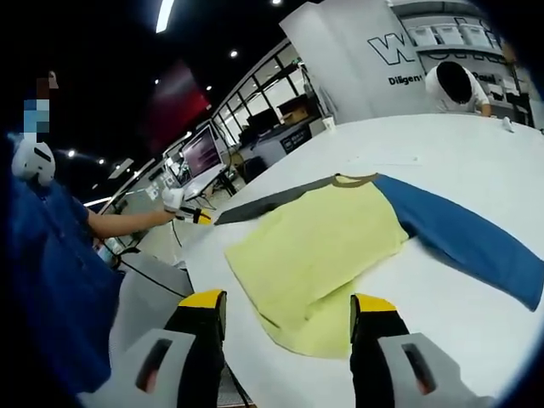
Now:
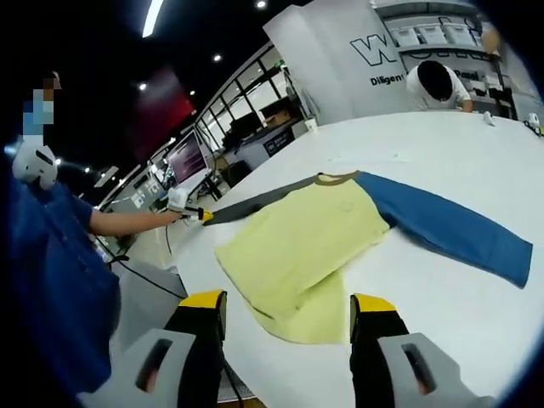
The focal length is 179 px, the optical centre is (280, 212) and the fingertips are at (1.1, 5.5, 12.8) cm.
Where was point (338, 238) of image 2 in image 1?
[354, 245]
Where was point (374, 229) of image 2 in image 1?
[392, 237]
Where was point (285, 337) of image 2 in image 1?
[290, 347]
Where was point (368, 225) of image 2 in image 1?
[386, 233]
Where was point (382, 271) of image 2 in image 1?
[398, 284]
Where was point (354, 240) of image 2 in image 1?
[371, 248]
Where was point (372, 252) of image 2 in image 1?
[389, 262]
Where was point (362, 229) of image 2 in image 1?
[379, 236]
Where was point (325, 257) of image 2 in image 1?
[339, 265]
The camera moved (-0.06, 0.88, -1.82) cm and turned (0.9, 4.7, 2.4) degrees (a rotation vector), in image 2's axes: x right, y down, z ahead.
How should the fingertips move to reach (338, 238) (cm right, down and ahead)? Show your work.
Match in image 1: (354, 245)
Lens distortion: small
With the camera's turn undone = (354, 245) rotated by (-0.9, -4.7, -2.4) degrees = (339, 244)
Disparity in y = 244 − 238 = 6 px, too small to triangulate
Estimated depth ≈ 29.5 cm
Right of the camera ≈ 10.0 cm
Down from the camera ≈ 4.4 cm
Offset = (right, down, depth) − fingertips = (10.0, 4.4, 29.5) − (1.1, 5.5, 12.8) = (8.9, -1.1, 16.7) cm
If I closed now, would that point be between the fingertips? no
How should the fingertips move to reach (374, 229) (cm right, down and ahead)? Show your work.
Match in image 1: (392, 237)
Lens distortion: too large to triangulate
Estimated depth ≈ 26.8 cm
Right of the camera ≈ 15.6 cm
Down from the camera ≈ 2.7 cm
Offset = (right, down, depth) − fingertips = (15.6, 2.7, 26.8) − (1.1, 5.5, 12.8) = (14.5, -2.8, 14.0) cm
If I closed now, would that point be between the fingertips? no
